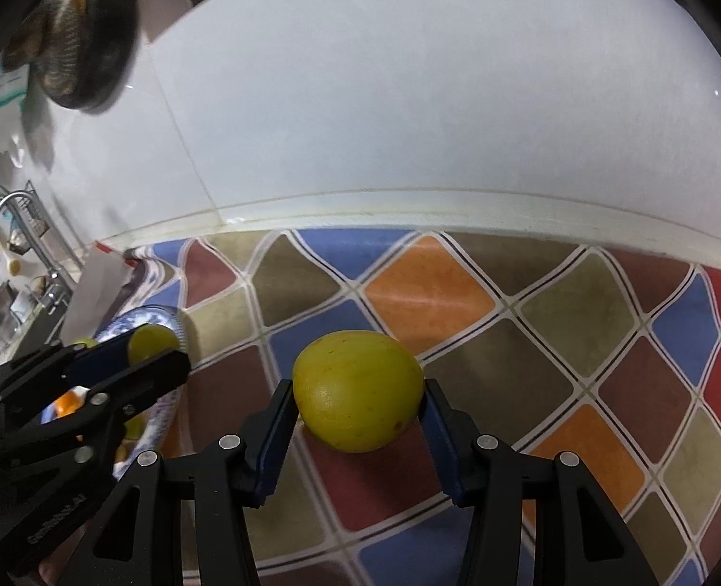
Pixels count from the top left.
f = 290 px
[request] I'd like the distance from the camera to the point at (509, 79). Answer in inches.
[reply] 4.6 in.
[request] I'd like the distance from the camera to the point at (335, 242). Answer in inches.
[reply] 8.0 in.
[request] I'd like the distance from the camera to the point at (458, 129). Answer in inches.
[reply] 6.0 in.
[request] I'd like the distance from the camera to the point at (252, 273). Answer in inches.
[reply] 9.7 in.
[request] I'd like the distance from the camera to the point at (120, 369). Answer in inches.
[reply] 4.3 in.
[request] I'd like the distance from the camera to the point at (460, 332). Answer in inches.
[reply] 6.9 in.
